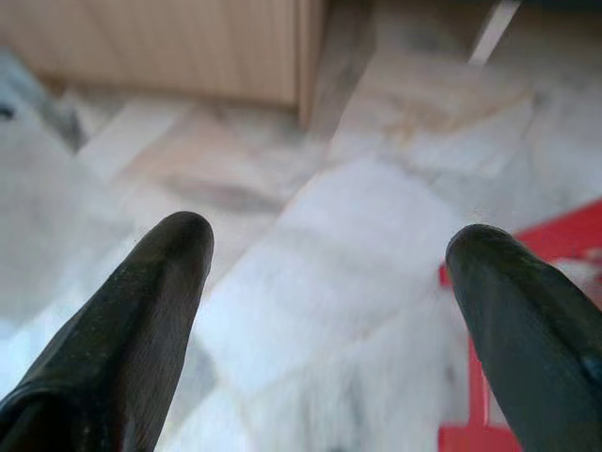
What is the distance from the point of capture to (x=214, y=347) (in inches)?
25.89

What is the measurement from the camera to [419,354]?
65.9cm

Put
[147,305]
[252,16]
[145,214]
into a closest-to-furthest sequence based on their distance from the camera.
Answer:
[147,305] → [252,16] → [145,214]

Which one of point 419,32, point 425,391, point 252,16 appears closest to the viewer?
point 252,16

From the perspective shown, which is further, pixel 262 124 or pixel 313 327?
pixel 262 124

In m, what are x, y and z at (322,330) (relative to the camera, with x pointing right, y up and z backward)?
(0.036, -0.189, -0.672)

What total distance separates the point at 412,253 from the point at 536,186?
322 mm

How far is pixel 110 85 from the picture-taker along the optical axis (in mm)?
818

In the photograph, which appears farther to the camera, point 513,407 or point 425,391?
point 425,391

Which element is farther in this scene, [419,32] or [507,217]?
[419,32]

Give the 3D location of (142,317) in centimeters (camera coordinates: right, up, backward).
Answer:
(-2.6, -1.5, -6.2)

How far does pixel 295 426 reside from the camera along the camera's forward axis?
0.614 meters

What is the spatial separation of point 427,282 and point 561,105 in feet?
1.795

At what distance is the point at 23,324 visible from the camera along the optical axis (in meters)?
0.701

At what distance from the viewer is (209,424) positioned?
612mm

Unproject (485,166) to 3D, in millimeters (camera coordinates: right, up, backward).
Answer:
(397, 123, -819)

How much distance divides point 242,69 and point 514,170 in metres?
0.602

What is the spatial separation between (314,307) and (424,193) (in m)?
0.333

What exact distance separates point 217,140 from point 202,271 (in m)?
0.771

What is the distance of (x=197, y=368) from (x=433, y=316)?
42.1 cm

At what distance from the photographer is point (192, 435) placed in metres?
0.605

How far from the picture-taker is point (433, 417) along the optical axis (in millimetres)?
621

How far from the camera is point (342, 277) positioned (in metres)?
0.713
